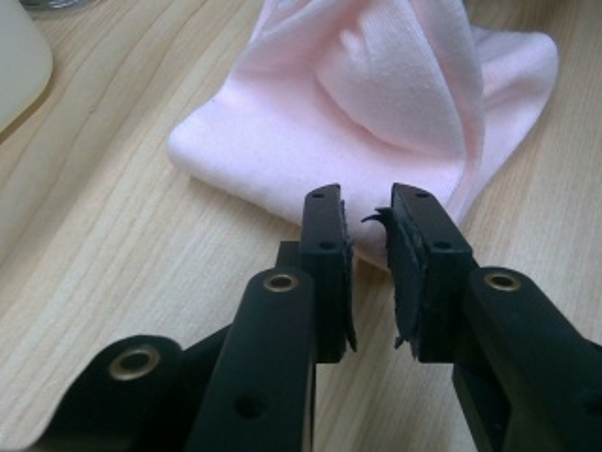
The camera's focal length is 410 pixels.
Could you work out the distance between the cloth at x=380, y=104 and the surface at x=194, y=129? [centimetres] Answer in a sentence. The estimated distance from the surface at x=194, y=129 to the cloth at x=380, y=104 is 5.2 centimetres.
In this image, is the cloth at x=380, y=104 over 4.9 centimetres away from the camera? Yes
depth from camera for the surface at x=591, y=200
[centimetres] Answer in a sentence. Along the camera's viewing axis, the surface at x=591, y=200 is 11.9 centimetres out.
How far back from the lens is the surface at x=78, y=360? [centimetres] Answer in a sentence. Looking through the camera, the surface at x=78, y=360 is about 11.7 centimetres away.
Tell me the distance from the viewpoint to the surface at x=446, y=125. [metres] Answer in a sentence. From where the picture was taken, the surface at x=446, y=125 is about 0.098 metres away.
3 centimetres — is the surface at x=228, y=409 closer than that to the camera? No
